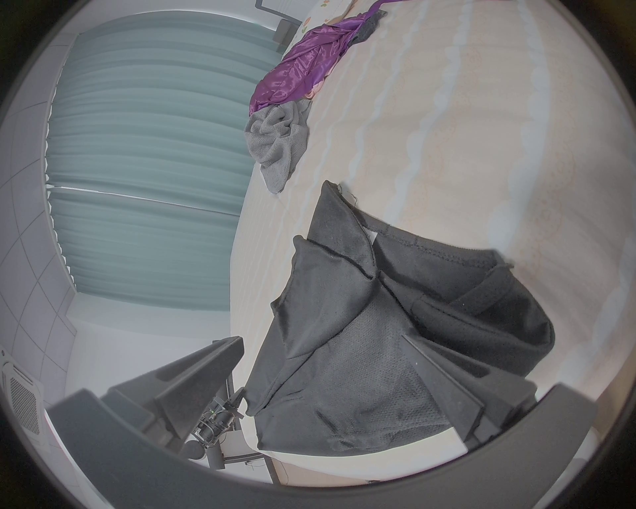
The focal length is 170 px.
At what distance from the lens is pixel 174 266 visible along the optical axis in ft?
5.24

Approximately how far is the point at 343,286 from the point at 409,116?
0.522ft

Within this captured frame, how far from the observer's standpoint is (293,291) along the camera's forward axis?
0.747 ft

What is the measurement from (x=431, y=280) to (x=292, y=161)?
31.7 centimetres

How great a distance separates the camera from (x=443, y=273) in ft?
0.28

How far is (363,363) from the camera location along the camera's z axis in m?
0.11

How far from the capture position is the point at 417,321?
0.09 metres

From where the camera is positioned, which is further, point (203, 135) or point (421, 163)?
point (203, 135)

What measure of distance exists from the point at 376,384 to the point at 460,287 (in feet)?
0.28

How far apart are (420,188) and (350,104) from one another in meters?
0.18

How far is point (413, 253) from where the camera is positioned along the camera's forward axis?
0.354ft

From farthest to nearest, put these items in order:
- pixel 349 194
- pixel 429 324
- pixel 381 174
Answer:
pixel 349 194, pixel 381 174, pixel 429 324

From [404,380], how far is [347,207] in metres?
0.14

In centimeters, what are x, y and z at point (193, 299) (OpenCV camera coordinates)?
(-166.0, 58.4, 195.6)

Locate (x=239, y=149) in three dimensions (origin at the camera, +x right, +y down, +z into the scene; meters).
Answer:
(-0.663, -0.893, 1.244)

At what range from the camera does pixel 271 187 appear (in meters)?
0.38

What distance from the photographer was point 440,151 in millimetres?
92

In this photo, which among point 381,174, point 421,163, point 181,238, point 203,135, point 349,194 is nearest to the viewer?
point 421,163

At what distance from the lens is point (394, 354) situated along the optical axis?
9.6 cm

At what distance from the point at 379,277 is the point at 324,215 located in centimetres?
9.4

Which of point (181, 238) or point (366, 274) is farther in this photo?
point (181, 238)

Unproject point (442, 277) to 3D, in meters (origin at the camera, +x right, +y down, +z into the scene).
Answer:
(0.072, 0.013, 0.086)

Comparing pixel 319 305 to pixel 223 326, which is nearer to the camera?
pixel 319 305
